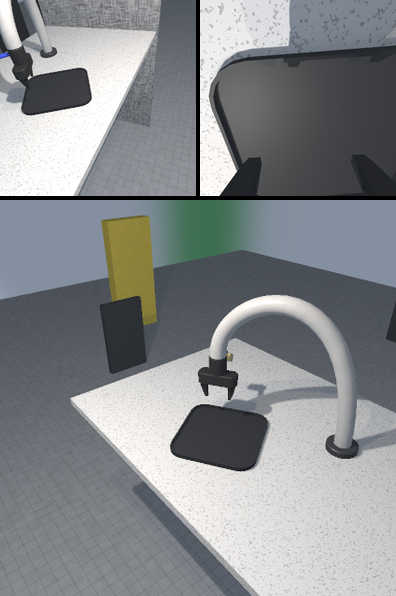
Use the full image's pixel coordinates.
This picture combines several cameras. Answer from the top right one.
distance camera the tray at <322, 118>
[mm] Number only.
197
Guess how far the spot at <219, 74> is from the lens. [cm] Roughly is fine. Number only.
15
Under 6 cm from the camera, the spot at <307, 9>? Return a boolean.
false
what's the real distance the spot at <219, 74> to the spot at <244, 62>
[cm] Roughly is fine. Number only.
3
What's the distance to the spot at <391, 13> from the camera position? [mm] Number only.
151
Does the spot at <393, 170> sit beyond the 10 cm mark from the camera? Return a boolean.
true
